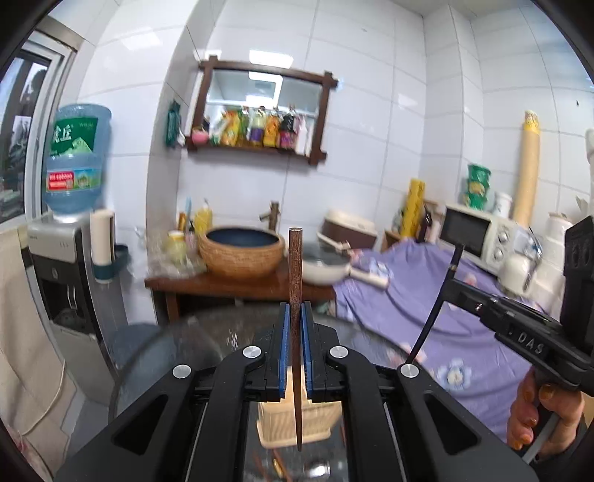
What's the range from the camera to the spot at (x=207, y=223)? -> roughly 113.2 cm
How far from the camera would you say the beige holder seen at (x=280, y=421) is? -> roughly 25.9 cm
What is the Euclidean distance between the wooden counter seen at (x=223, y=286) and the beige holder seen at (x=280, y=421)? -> roughly 65.0 cm
